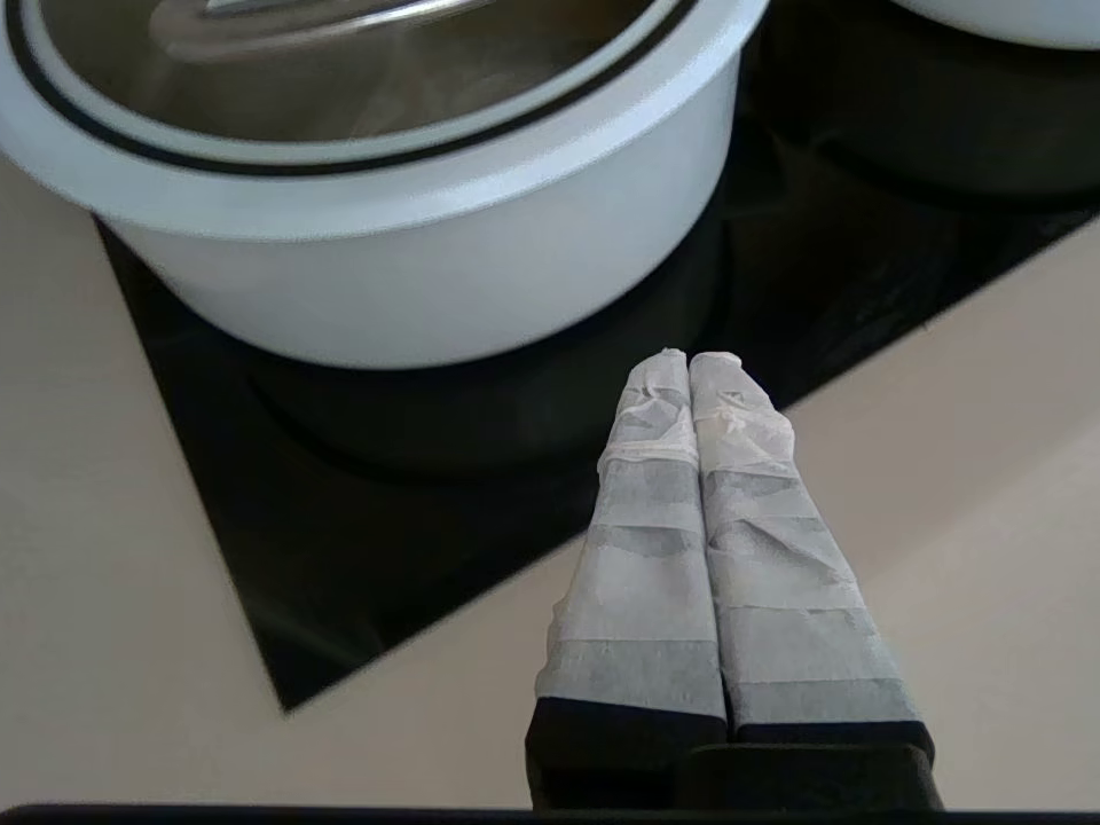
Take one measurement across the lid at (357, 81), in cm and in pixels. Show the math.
Actual size ≈ 20.0 cm
Endpoints: (50, 81), (604, 81)
Apparent size = 604 - 50 = 554 px
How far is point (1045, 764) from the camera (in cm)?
28.5
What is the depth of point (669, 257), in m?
0.391
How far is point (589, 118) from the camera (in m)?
0.256
